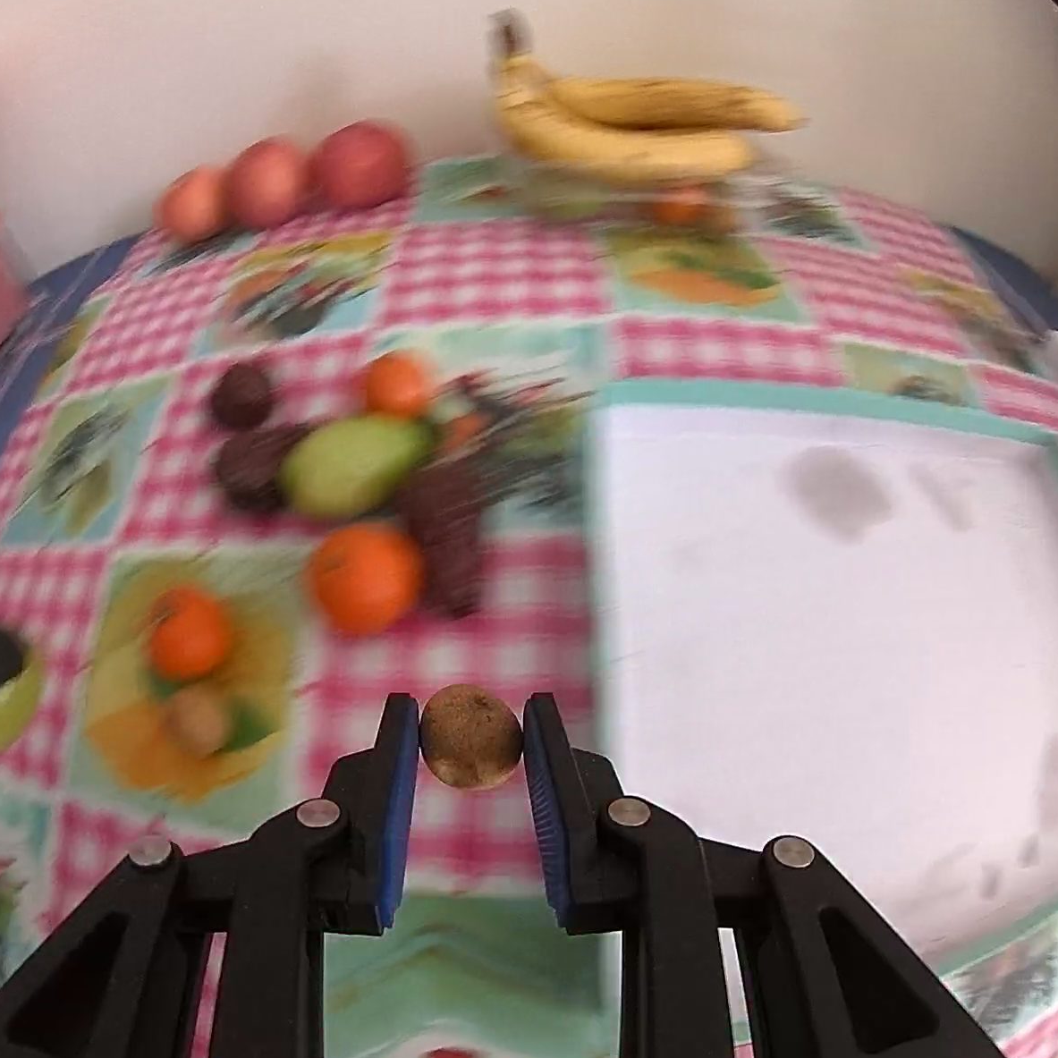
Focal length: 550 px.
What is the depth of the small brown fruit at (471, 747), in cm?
12.7
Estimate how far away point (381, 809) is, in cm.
8.0
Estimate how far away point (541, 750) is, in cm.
9.7
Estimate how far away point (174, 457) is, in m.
0.24
